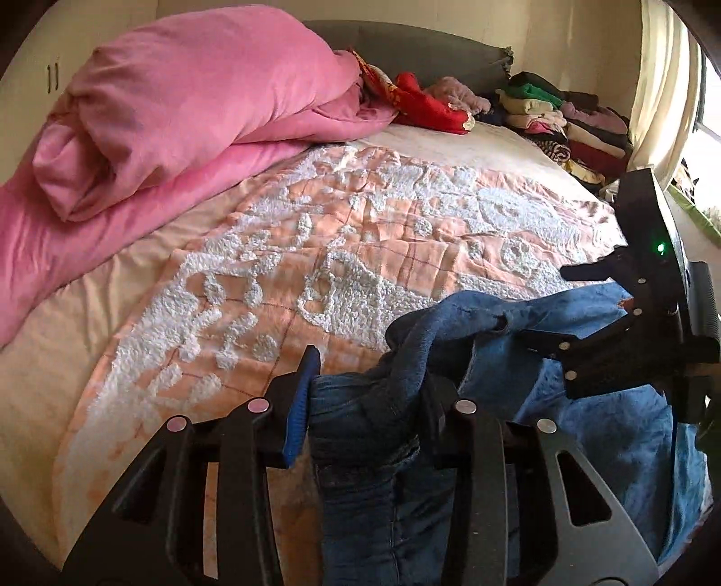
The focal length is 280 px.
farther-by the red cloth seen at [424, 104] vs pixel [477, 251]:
47.3 centimetres
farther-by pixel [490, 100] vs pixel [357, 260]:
111.4 centimetres
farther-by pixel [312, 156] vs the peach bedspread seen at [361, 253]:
21.7 centimetres
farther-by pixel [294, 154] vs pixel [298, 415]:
39.7 centimetres
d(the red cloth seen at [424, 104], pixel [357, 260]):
79.4 centimetres
